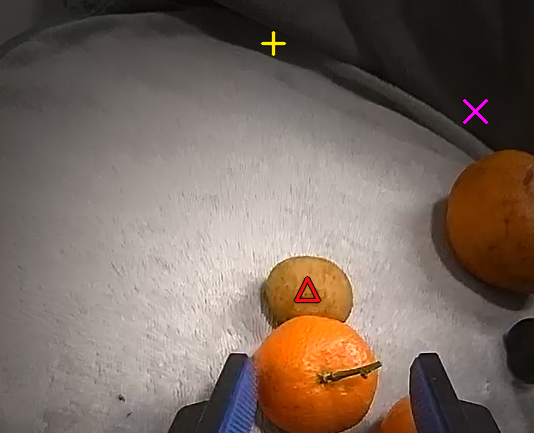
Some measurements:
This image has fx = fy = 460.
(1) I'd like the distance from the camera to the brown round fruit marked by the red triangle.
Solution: 14.8 centimetres, roughly.
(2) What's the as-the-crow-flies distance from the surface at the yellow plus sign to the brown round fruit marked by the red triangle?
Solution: It's about 19.7 centimetres.
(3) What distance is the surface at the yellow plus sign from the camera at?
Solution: Around 28.8 centimetres.
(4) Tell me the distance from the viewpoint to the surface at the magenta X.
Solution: Roughly 27.9 centimetres from the viewpoint.
